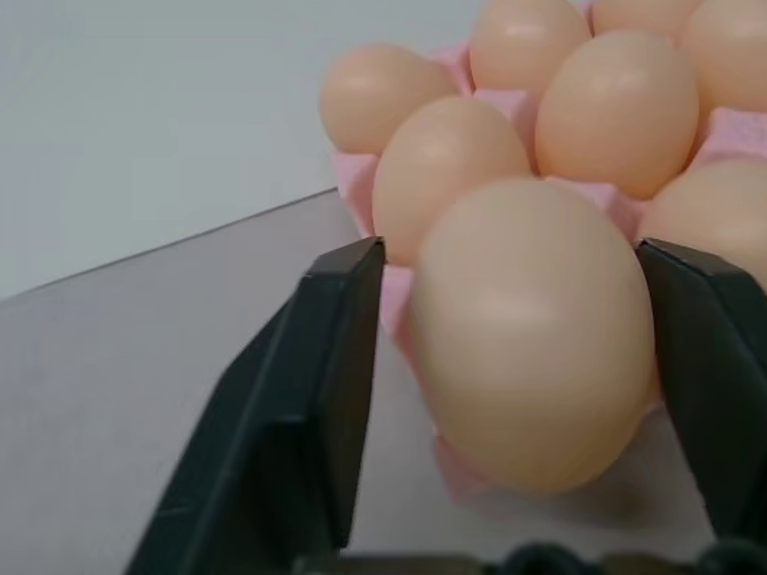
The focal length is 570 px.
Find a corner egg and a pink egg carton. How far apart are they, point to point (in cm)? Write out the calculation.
Corner egg: at (531, 328), depth ≈ 8.2 cm
Pink egg carton: at (740, 132), depth ≈ 13.1 cm
Offset across the image ≈ 6.6 cm
Depth offset = 13.1 − 8.2 = 4.9 cm
Straight-line distance = √(offset across the image² + depth offset²) = √(6.6² + 4.9²) = 8.2 cm
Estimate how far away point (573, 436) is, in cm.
8.2
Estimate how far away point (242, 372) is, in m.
0.069
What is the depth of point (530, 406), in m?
0.081
